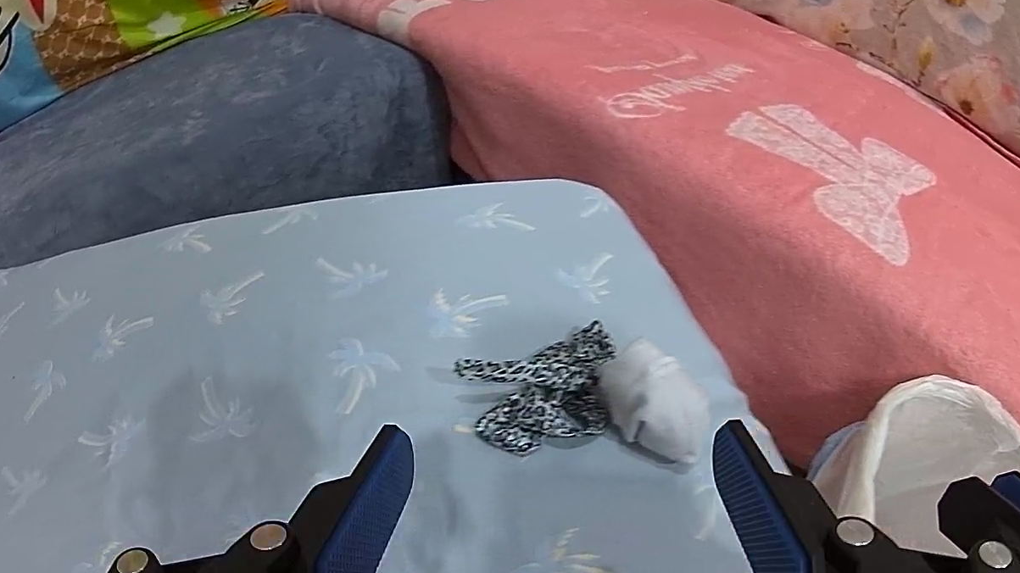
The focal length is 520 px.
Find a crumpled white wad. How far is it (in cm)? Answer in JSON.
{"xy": [651, 409], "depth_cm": 25.0}
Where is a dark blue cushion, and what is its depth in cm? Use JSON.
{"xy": [197, 138], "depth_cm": 45.9}
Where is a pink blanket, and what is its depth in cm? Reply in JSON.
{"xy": [850, 214], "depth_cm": 41.1}
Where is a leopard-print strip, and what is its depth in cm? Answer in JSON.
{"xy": [545, 392], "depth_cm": 29.1}
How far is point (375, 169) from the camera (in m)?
0.664
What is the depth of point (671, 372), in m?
0.262
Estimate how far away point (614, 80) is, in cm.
50.9
